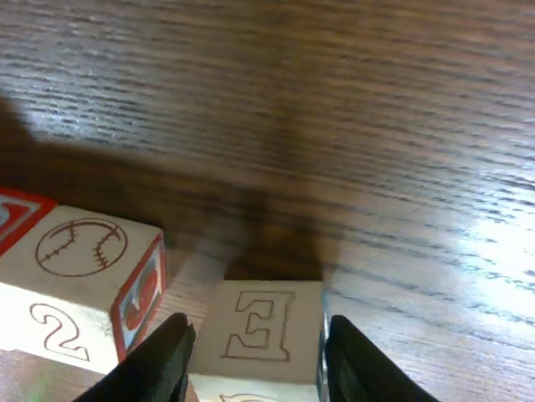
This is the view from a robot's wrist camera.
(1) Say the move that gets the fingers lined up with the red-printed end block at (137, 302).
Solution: Move 30 millimeters to the left and 10 millimeters up to align with the red-printed end block at (137, 302).
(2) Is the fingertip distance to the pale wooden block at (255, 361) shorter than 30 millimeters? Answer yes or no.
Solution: yes
